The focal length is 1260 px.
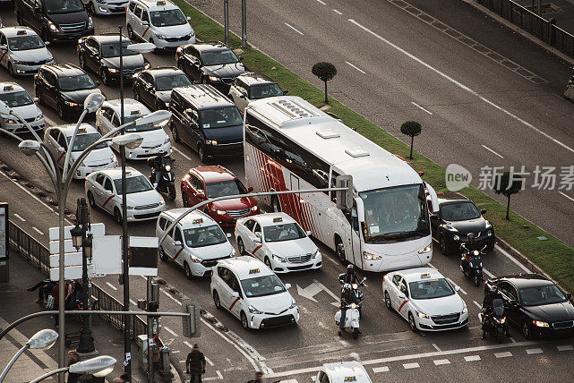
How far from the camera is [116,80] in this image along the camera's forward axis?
56.1 metres

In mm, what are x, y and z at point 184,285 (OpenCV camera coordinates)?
(-3429, 3145, 41910)

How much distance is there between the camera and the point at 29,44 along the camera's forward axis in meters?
57.4

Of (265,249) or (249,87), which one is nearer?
(265,249)

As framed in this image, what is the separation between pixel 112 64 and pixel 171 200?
10752 mm

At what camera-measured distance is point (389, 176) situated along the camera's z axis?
1662 inches

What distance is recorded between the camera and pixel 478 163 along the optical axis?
50.6 meters

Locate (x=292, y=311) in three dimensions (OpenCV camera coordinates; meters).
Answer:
(0.17, 3.74, 39.11)

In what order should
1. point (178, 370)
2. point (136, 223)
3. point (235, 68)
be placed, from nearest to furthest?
point (178, 370), point (136, 223), point (235, 68)

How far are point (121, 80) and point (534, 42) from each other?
27802 millimetres

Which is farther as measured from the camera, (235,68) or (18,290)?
(235,68)

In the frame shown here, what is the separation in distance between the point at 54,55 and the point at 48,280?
69.1 feet

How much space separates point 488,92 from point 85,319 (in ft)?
88.1

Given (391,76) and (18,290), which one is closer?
(18,290)

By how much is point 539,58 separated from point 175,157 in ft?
64.6

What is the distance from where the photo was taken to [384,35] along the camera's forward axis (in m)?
62.3

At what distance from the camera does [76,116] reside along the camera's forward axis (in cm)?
5352

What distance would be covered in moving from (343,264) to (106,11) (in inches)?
981

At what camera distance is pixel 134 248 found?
35610mm

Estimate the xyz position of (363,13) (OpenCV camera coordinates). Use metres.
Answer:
(3.90, -9.11, 64.34)

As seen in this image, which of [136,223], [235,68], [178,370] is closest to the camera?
[178,370]

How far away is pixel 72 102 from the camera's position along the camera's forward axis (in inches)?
2085

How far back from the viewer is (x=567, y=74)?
59018 mm
